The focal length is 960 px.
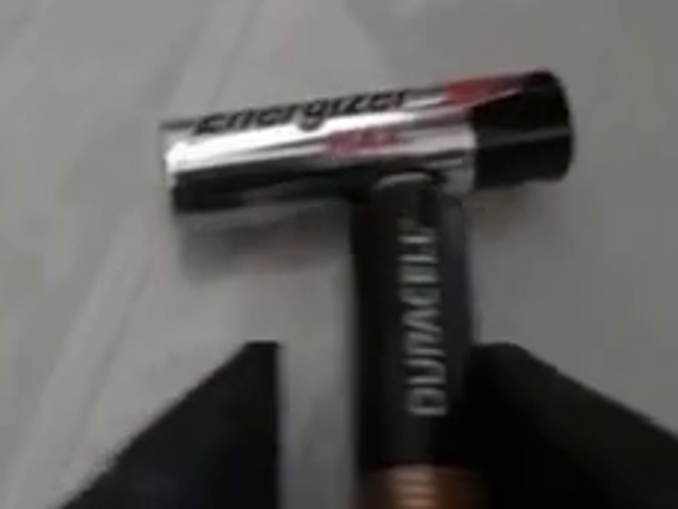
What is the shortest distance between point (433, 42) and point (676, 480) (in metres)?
0.067

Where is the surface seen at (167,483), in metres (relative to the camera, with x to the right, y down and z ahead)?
(-0.013, 0.017, 0.072)

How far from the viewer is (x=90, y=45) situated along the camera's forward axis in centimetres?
11.9

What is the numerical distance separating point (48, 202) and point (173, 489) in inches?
1.97

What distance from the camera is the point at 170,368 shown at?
0.103 meters

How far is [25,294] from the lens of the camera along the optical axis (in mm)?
105

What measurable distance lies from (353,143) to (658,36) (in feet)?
0.171

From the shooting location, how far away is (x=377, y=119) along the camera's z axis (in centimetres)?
9.7

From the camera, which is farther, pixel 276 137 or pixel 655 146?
pixel 655 146

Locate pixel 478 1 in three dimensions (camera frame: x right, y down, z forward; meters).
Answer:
(0.018, -0.033, 0.126)

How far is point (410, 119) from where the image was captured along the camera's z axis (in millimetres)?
97

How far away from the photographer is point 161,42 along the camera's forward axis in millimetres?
120

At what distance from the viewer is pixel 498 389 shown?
0.095 meters

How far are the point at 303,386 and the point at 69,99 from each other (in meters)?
0.047

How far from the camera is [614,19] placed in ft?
0.415

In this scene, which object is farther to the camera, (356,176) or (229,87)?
(229,87)
